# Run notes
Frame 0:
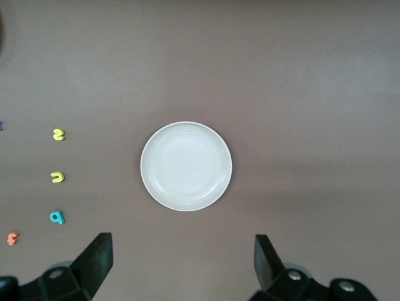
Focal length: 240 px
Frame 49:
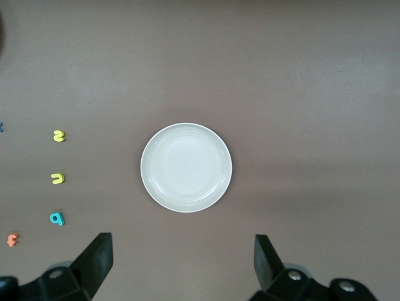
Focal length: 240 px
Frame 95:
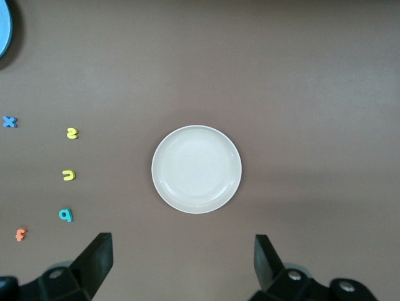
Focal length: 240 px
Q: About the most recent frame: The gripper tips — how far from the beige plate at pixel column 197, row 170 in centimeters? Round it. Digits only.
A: 39
